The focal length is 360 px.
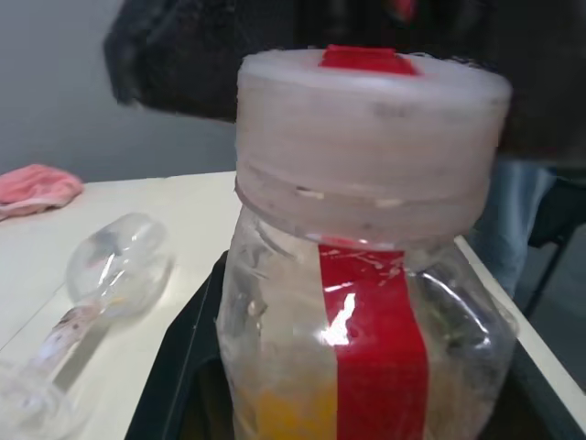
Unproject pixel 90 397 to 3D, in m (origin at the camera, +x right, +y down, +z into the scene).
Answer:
(-0.136, 0.116, 0.240)

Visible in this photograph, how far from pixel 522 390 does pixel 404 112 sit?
0.05m

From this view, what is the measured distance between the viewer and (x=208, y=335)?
0.06m

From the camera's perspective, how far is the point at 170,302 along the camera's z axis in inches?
12.86

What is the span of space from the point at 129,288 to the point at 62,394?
90mm

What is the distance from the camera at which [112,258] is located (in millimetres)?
295

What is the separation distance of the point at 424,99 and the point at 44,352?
0.838 ft

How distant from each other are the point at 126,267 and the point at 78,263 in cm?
3.6

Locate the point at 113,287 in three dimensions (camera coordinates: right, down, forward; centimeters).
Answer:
(-14.5, 5.2, 29.1)

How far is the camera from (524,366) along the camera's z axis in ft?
0.20

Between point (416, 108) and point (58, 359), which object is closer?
point (416, 108)

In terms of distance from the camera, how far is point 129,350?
10.96 inches

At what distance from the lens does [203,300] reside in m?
0.07

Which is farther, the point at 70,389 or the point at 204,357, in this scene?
the point at 70,389

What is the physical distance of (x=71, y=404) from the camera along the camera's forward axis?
23.5cm

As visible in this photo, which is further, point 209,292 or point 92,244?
point 92,244

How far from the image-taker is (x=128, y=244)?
310mm

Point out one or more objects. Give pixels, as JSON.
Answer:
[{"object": "wine glass", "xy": [87, 313]}]
